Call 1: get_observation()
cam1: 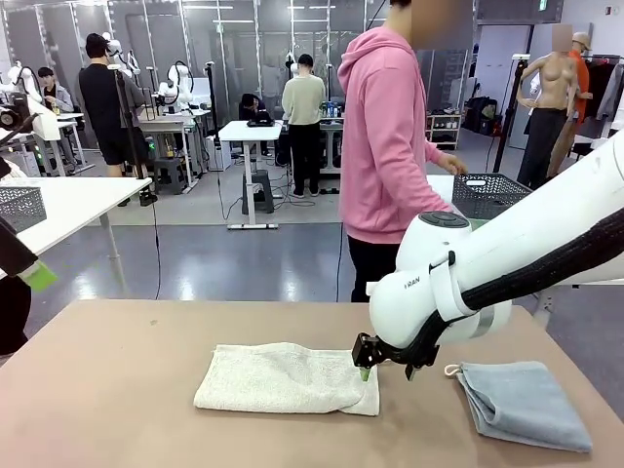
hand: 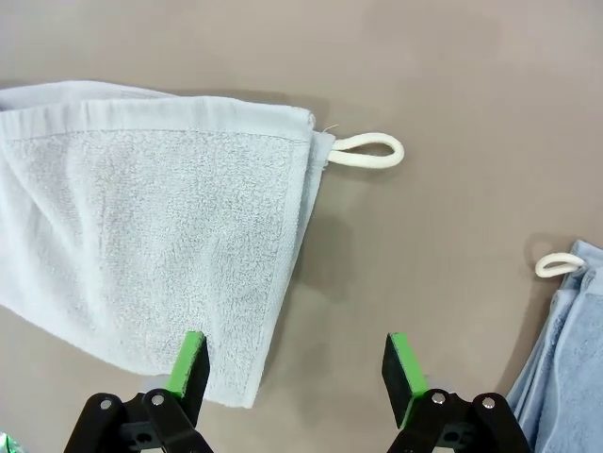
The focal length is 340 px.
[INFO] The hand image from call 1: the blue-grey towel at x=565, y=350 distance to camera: 160 millimetres
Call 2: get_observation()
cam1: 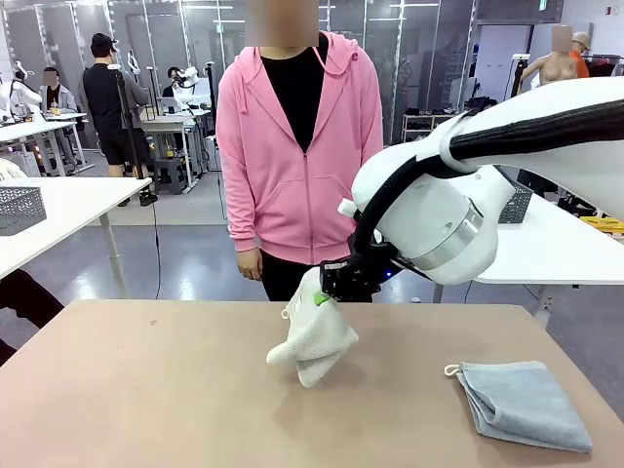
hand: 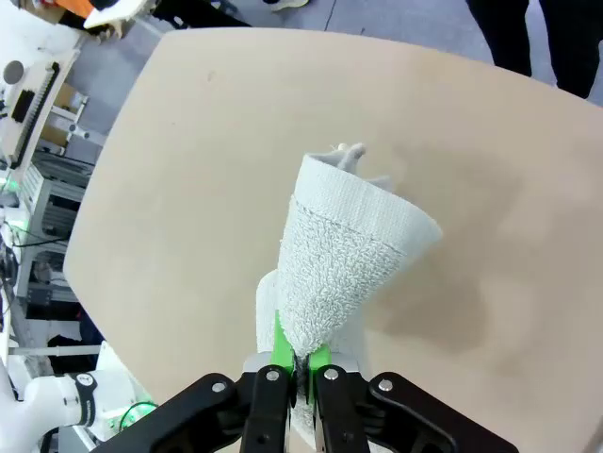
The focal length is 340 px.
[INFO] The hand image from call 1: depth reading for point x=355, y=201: 169 millimetres
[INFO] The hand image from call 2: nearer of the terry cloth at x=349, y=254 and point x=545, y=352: the terry cloth at x=349, y=254
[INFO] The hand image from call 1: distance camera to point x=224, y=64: 160 millimetres
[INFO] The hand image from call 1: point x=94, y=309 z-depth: 193 millimetres
